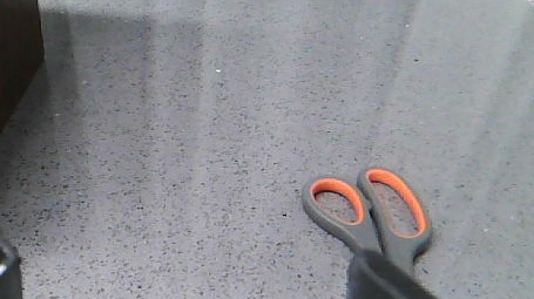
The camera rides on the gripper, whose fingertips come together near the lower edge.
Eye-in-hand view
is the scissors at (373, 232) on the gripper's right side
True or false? true
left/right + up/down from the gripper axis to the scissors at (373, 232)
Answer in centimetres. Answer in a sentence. In gripper coordinates, pointing the fingers straight at the scissors at (373, 232) calls for a shift of 11.4 cm right and 11.2 cm down.
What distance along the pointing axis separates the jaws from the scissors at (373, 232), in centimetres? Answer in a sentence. In the pointing direction, the distance still to close between the jaws and the scissors at (373, 232) is 21.0 cm.
